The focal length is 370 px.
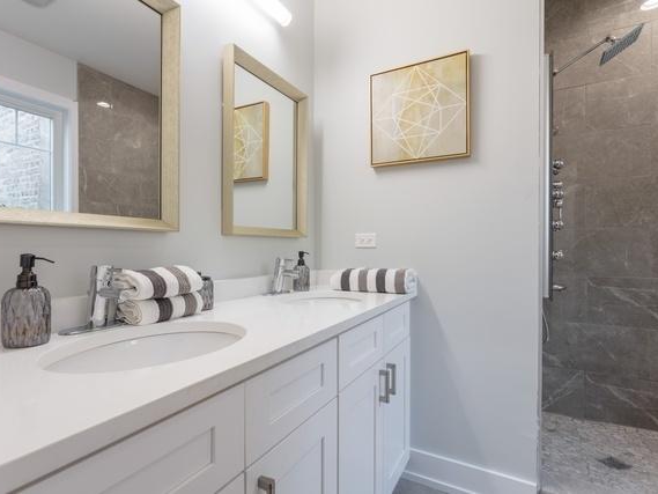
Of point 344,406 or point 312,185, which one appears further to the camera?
point 312,185

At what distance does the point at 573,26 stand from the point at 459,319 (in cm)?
197

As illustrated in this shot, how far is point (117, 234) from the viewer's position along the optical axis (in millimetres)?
1003

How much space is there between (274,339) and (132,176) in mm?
656

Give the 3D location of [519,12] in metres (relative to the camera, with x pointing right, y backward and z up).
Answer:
(0.76, -1.51, 0.94)

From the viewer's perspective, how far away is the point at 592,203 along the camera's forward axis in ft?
7.21

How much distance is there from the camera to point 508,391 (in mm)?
1538

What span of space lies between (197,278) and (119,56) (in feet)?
2.18

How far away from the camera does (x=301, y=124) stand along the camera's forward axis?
1839mm

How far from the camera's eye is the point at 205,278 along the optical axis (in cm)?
115

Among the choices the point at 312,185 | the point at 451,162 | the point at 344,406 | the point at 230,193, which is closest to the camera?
the point at 344,406

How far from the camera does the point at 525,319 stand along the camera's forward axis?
1.50 meters

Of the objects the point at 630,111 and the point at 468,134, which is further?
the point at 630,111

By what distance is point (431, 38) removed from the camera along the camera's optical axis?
168 cm

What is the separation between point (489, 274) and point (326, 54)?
1362 millimetres

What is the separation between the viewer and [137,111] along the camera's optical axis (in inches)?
41.9

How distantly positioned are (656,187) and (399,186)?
4.80 ft

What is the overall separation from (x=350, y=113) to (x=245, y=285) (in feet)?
3.35

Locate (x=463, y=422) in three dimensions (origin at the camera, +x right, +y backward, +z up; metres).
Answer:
(0.57, -1.61, -0.75)

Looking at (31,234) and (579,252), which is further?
(579,252)

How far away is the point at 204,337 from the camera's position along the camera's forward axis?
970mm

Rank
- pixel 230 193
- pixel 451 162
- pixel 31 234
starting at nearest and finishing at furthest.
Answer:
pixel 31 234
pixel 230 193
pixel 451 162

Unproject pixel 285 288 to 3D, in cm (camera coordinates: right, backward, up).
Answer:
(-19, -162, -18)
